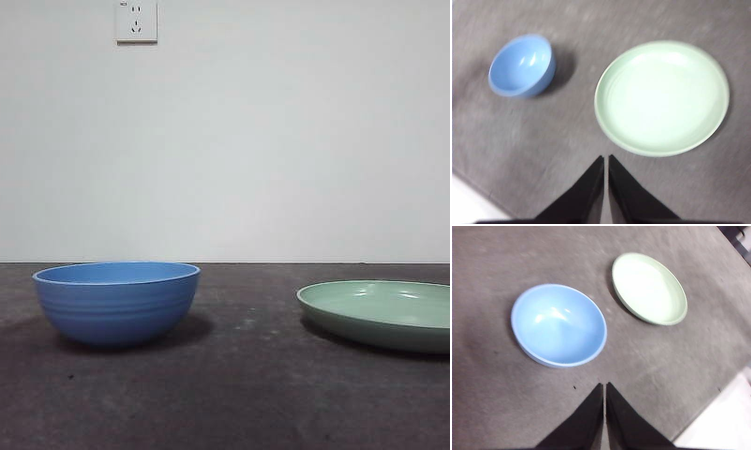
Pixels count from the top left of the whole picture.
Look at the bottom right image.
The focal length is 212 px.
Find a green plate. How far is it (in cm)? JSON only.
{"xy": [649, 288], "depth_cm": 51.7}
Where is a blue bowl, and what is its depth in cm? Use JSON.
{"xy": [560, 325], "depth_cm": 35.3}
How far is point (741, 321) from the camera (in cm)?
63.9
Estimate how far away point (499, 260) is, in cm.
37.4
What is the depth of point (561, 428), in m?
0.077
